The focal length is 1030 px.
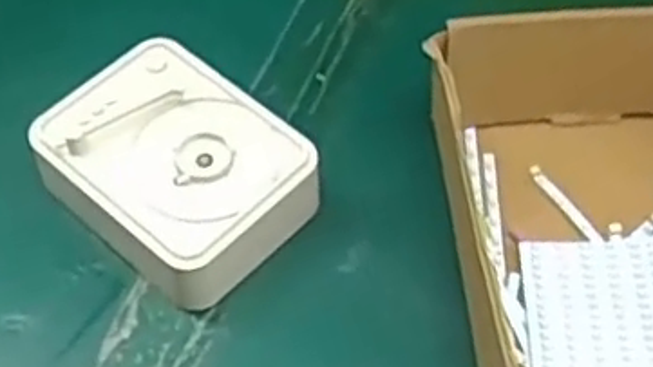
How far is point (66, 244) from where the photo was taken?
53.3 cm

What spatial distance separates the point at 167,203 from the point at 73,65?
0.150 meters

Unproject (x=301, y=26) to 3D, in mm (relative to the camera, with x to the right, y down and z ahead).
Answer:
(-15, -94, 614)

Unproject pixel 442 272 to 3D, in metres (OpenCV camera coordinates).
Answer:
(0.059, 0.045, 0.523)

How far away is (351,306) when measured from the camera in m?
0.510

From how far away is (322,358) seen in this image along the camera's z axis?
492 mm

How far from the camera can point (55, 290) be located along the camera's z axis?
0.519m

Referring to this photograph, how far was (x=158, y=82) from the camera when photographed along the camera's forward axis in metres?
0.535

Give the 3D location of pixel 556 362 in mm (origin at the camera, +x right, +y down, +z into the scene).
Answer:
(107, 83, 480)

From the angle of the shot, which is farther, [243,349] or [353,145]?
[353,145]

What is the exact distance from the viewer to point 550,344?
1.595 feet

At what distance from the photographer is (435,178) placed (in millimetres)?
557

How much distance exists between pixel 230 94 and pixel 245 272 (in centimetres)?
9.2

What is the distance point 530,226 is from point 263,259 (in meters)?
0.138

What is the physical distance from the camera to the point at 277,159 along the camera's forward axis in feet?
1.659

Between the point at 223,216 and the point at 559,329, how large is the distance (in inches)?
6.68

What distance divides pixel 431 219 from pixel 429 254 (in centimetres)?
2.1

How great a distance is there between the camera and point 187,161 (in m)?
0.505

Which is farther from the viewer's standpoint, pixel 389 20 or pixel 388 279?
pixel 389 20

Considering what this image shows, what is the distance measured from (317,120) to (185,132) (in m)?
0.094
